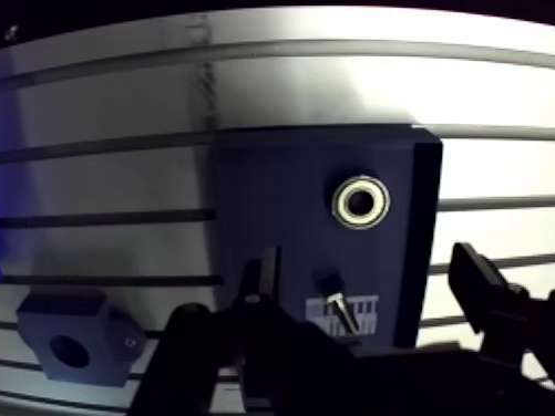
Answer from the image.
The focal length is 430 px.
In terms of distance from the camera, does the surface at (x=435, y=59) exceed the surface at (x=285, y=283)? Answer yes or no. No
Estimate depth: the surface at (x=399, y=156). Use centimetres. 24.4 centimetres
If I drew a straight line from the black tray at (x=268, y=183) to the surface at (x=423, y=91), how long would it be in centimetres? 10.7 centimetres
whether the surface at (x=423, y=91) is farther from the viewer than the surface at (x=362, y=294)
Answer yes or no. No
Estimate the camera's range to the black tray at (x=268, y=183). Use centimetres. 25.3 centimetres
